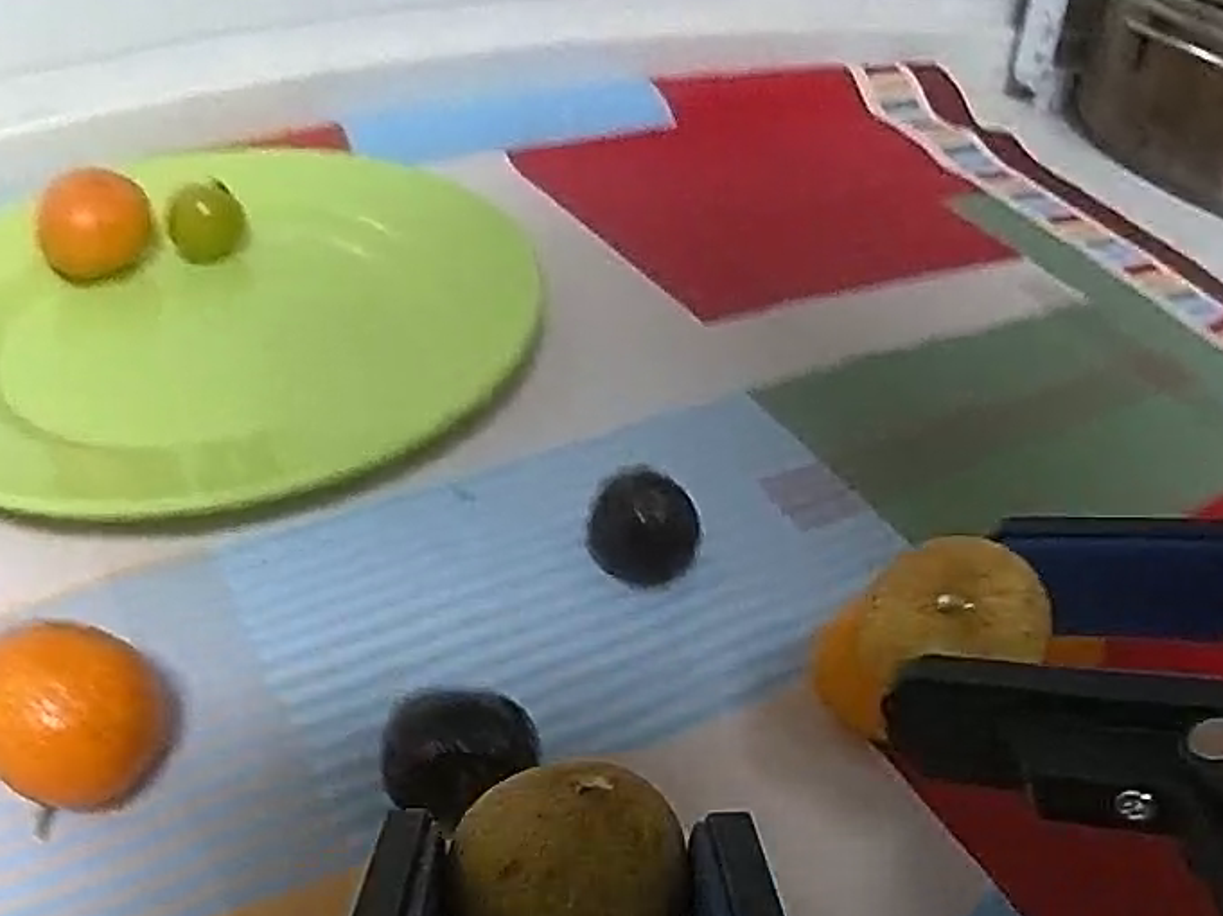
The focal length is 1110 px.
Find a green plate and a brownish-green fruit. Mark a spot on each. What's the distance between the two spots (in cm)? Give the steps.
Green plate: at (374, 313), depth ≈ 34.0 cm
Brownish-green fruit: at (573, 855), depth ≈ 11.1 cm
Difference across the image ≈ 12.5 cm
Depth difference = 34.0 - 11.1 = 22.9 cm
Total distance = √(difference across the image² + depth difference²) = √(12.5² + 22.9²) = 26.1 cm
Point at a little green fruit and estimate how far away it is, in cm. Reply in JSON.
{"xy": [203, 223], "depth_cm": 35.1}
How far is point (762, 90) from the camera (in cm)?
50.9
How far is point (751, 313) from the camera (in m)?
0.37
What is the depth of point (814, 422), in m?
0.33
